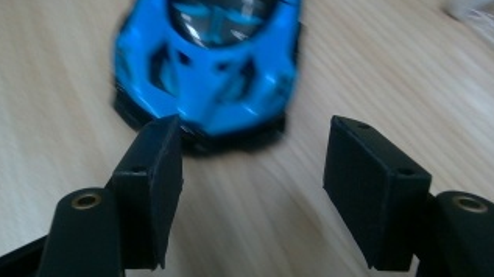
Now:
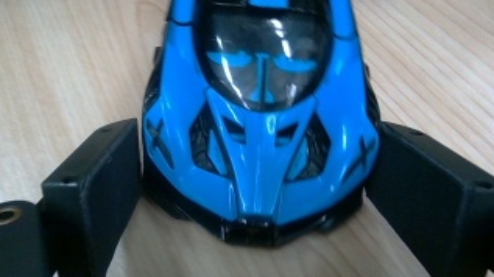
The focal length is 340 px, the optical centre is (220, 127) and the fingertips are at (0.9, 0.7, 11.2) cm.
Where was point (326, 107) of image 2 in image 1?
[261, 51]
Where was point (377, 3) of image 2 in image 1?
out of view
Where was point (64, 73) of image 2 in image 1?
[64, 28]
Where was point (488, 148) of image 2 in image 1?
[417, 99]
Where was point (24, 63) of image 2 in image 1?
[31, 19]
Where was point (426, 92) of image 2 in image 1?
[369, 54]
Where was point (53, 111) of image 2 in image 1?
[54, 56]
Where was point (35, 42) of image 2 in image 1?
[40, 3]
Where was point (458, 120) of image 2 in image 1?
[394, 76]
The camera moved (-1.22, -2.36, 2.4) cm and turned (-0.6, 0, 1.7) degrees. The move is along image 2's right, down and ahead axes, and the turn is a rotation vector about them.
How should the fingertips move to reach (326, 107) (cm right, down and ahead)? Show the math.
In image 1: (261, 51)
Lens distortion: small
Without the rotation = (261, 51) rotated by (0.6, 0, -1.7) degrees = (259, 46)
Parallax in x = 259 - 326 = -67 px
Pixels from centre = 259 - 220 = 39 px
Depth = (focal length × move right - pixels from centre × move ahead) / parallax = (340 × (-1.22) - 39 × 2.4) / (-67) = (-414.8 - 93.6) / (-67) = -508.4 / (-67) = 7.6 cm
Right of the camera = (x - centre x) × depth / focal length = (326 - 220) × 7.6 / 340 = 2.4 cm
Down from the camera = (y - centre y) × depth / focal length = (107 - 127) × 7.6 / 340 = -0.4 cm
Offset = (right, down, depth) - fingertips = (2.4, -0.4, 7.6) - (0.9, 0.7, 11.2) = (1.5, -1.1, -3.6) cm
If I closed now, would that point be between the fingertips? no
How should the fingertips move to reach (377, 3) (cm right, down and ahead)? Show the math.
In image 1: out of view, so can't triangulate
Estimated depth ≈ 15.4 cm
Right of the camera = (x - centre x) × depth / focal length = (377 - 220) × 15.4 / 340 = 7.1 cm
Down from the camera = (y - centre y) × depth / focal length = (3 - 127) × 15.4 / 340 = -5.6 cm
Offset = (right, down, depth) - fingertips = (7.1, -5.6, 15.4) - (0.9, 0.7, 11.2) = (6.2, -6.3, 4.2) cm
If I closed now, would that point be between the fingertips? no
